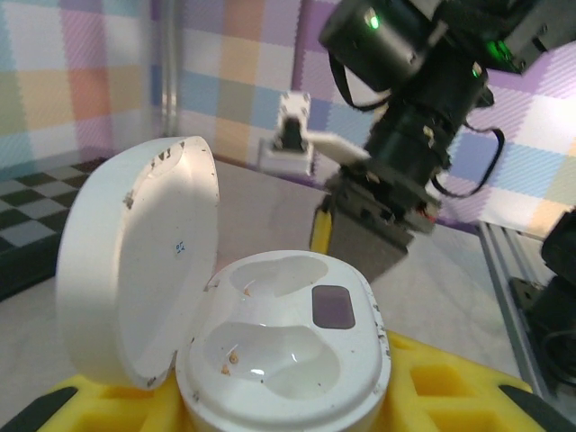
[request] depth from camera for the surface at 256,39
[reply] about 0.732 meters
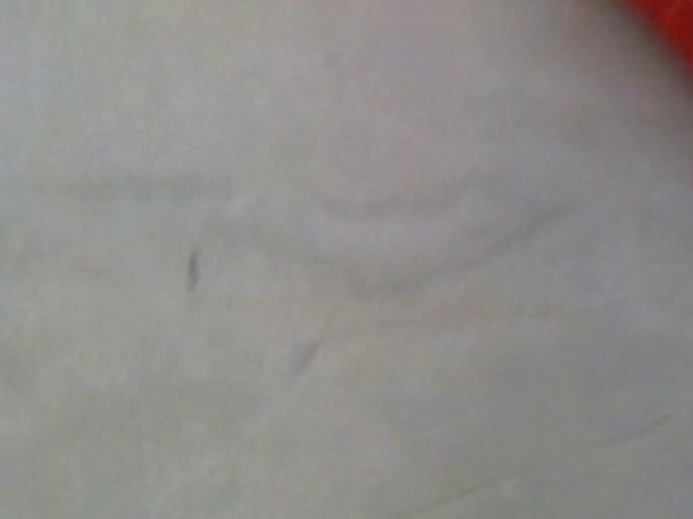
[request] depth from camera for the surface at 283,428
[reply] about 0.233 meters
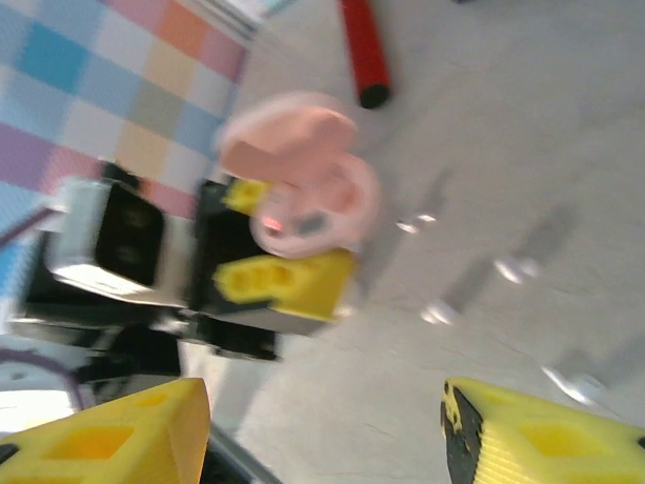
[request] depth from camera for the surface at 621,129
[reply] about 0.282 meters
